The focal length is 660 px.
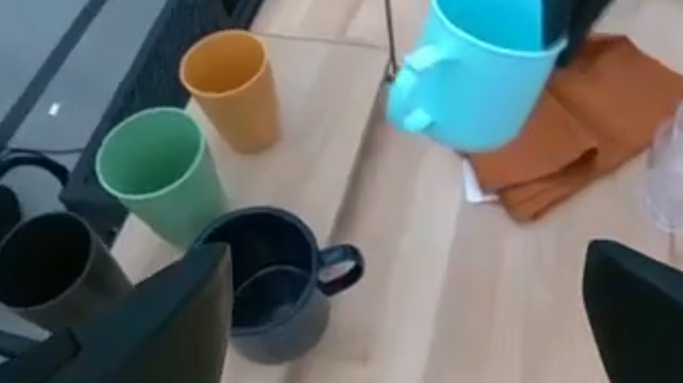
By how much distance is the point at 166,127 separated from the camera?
53.1 cm

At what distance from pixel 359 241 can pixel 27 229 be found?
28.8 centimetres

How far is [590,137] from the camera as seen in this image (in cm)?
62.9

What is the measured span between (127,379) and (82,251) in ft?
1.496

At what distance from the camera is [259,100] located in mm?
583

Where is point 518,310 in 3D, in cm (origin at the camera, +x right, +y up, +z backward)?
(15.2, -10.2, -57.0)

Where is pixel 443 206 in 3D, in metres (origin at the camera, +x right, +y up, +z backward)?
(0.098, -0.014, -0.637)

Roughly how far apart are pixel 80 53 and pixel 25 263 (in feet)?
6.202

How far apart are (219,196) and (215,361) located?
1.529 feet

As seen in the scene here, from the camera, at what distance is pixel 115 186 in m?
0.511

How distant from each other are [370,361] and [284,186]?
0.583 ft

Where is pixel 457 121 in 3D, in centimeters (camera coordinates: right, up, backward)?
(7.3, 4.4, -41.2)

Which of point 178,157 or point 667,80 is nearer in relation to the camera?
point 178,157

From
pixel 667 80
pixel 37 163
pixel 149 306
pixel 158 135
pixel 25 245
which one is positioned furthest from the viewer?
pixel 37 163

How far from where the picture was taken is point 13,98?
2.109 meters

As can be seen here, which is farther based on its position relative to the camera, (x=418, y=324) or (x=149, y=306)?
(x=418, y=324)

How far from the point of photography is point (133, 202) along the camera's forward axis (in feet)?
1.606

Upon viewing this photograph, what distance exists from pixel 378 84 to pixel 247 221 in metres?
0.241

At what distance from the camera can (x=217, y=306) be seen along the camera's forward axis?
0.320 feet

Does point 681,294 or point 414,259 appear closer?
point 681,294

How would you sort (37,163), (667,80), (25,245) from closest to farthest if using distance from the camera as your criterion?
(25,245)
(667,80)
(37,163)

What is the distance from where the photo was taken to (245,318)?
54.9cm

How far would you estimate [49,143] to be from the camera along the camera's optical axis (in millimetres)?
1981
